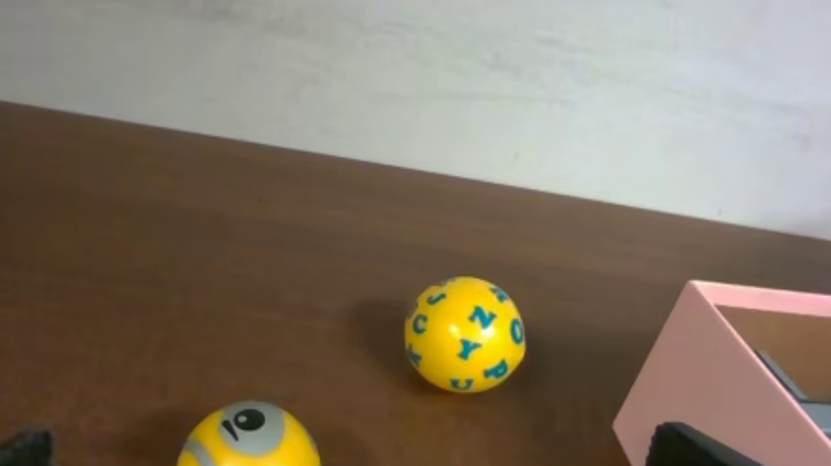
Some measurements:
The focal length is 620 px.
Would a ruler show the yellow ball at (464,332) as wider than 140 millimetres?
[1] No
[2] Yes
1

I want to know how far the yellow ball at (464,332) is from the camera.
[1] 158 millimetres
[2] 318 millimetres
2

